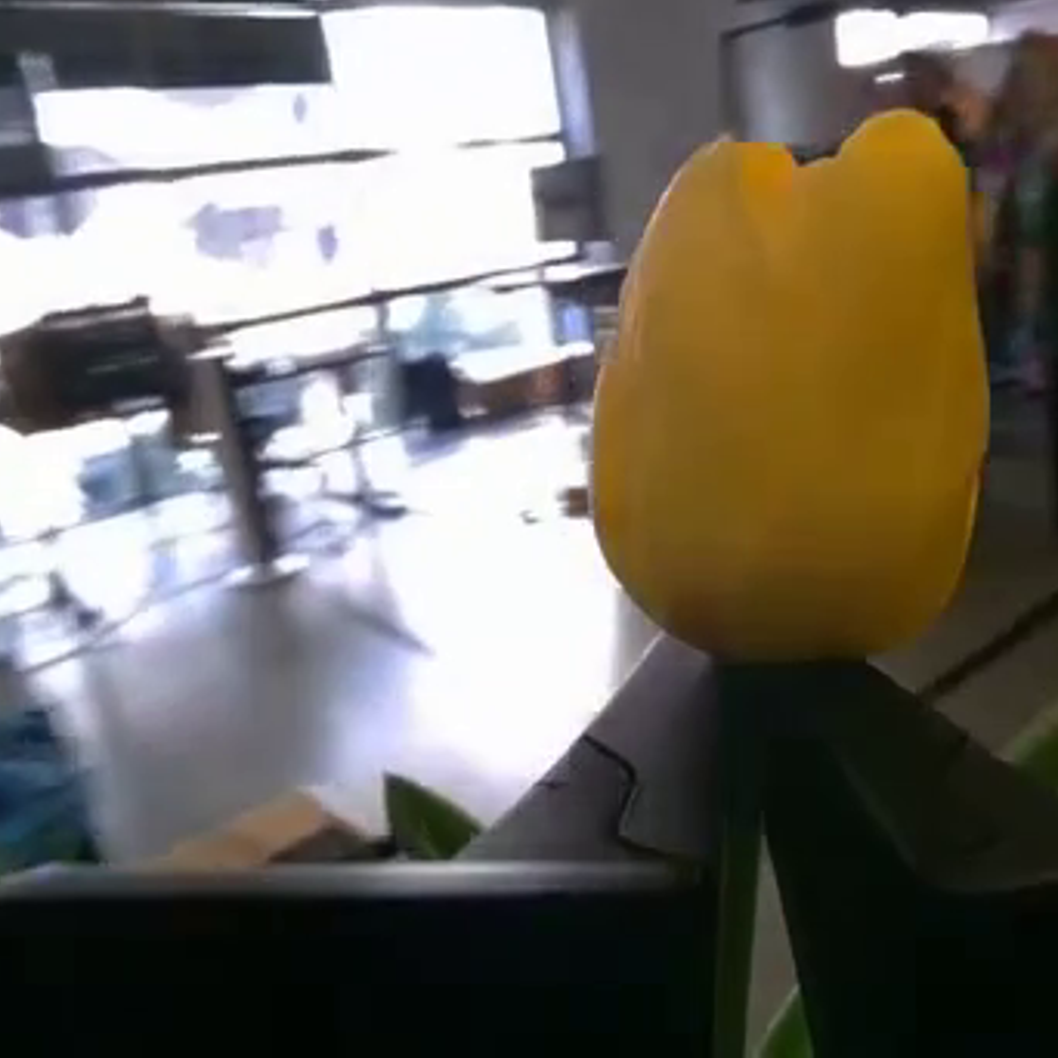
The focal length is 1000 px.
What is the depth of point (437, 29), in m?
4.685
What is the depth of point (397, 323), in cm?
469.7
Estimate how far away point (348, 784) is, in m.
2.475
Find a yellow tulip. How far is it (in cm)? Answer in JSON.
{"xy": [787, 409], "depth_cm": 8.3}
